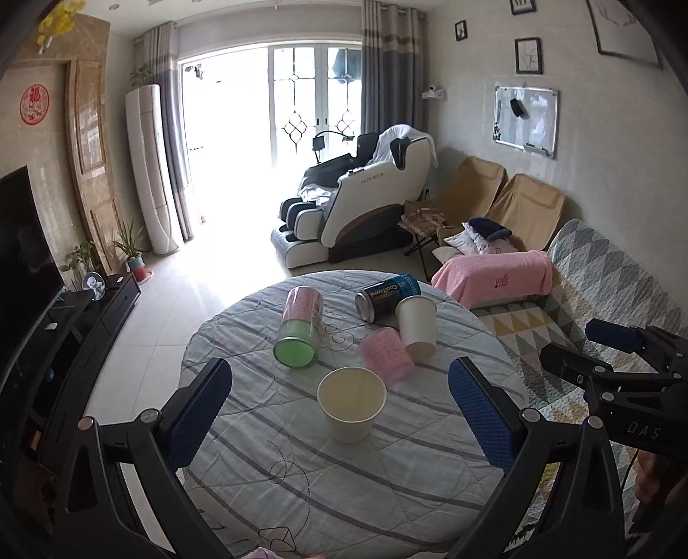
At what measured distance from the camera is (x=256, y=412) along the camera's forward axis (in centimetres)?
31.3

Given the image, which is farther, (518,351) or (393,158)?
(393,158)

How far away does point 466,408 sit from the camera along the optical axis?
0.286 feet

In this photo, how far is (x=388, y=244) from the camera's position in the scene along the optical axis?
2.114 meters

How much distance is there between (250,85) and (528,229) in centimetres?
284.9

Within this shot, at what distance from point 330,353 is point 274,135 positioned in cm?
263.3

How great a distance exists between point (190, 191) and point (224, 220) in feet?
1.861

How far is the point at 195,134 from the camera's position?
2.310 m

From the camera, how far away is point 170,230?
2144mm

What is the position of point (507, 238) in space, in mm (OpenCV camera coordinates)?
(953, -250, 1261)

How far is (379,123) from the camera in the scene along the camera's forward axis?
219.5cm

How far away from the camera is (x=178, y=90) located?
5.652 feet

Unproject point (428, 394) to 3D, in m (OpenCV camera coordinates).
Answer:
(0.128, 0.157, 0.336)

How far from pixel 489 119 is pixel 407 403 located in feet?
6.590

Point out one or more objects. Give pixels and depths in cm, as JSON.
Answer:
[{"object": "white paper cup", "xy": [416, 324], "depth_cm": 38.8}, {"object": "round counter", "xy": [300, 473], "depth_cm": 24.6}, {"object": "pink cup", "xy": [387, 354], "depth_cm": 34.2}, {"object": "upright paper cup", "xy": [351, 404], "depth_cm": 26.7}, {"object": "pink-and-green tumbler", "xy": [299, 327], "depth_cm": 36.9}, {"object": "dark blue can", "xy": [387, 296], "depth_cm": 44.2}]

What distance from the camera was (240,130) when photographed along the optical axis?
2.407 m

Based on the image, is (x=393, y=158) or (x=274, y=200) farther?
(x=274, y=200)

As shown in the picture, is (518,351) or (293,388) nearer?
(293,388)
